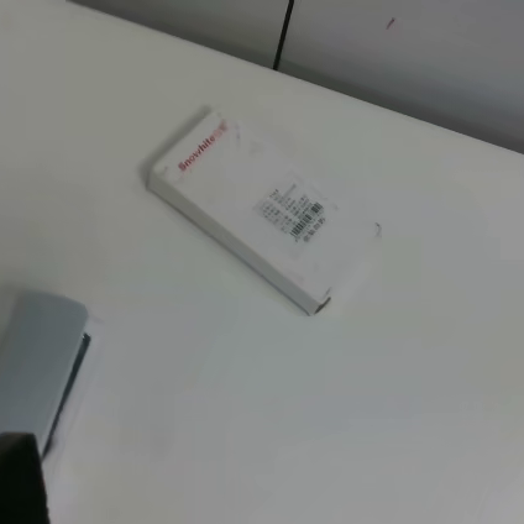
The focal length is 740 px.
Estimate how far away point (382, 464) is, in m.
0.509
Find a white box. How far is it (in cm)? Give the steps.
Location: (223, 176)
Edge pixels: (182, 140), (350, 271)
Apparent size = √((350 − 182)² + (271 − 140)²) = 213 px
Real size ≈ 14.8 cm
Depth = focal length × real size ÷ apparent size = 740 × 14.8 ÷ 213 = 51.4 cm
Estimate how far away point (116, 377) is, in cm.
48.4
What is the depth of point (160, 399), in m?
0.486
